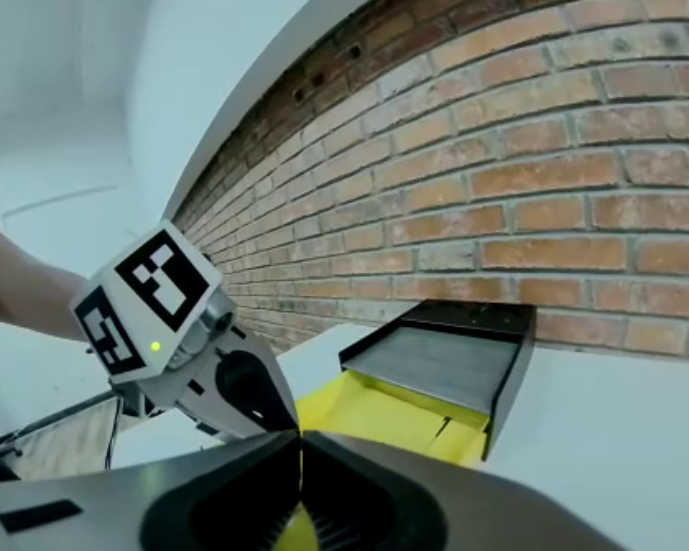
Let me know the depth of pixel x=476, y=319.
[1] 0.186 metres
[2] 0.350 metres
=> 2
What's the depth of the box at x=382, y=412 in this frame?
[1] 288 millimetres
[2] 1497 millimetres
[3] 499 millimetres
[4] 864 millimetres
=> 1
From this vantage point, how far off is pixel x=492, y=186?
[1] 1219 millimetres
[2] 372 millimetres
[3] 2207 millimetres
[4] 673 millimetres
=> 2
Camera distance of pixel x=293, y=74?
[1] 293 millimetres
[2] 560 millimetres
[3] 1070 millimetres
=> 2
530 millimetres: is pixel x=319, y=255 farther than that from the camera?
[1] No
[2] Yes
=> 2
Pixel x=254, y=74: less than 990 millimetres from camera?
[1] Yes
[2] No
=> 1
